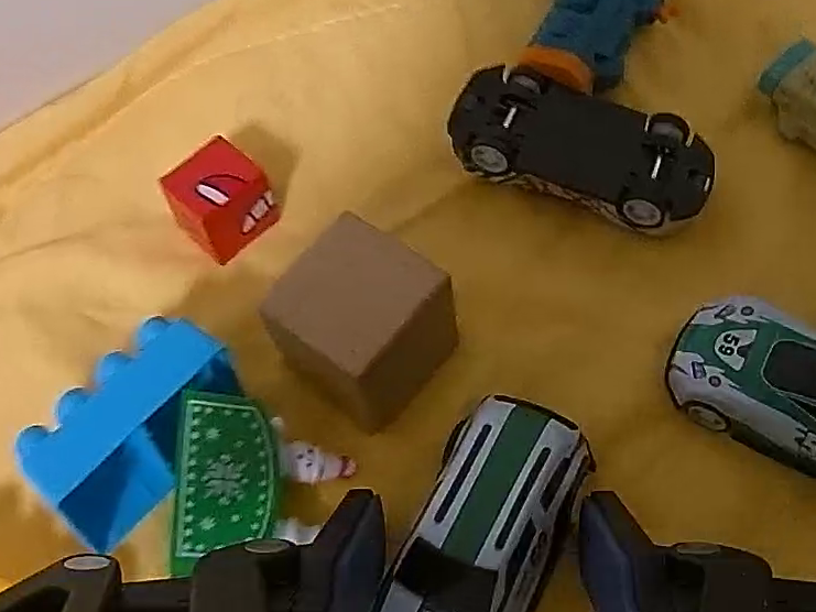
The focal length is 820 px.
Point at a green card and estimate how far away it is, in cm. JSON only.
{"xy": [221, 480], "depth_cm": 15.0}
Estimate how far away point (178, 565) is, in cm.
14.1
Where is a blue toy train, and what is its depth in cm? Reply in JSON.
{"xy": [597, 15], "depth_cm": 21.1}
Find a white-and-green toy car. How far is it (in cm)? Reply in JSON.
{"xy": [475, 560], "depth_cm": 14.1}
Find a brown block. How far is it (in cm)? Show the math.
Pixel: (361, 319)
Edge pixels: (298, 257), (432, 375)
Apparent size = √((432 - 298)² + (375 - 257)²) = 179 px
Actual size ≈ 3.8 cm
Depth = focal length × actual size / apparent size = 820 × 3.8 / 179 = 17.4 cm
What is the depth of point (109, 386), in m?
0.156
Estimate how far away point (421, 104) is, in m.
0.218
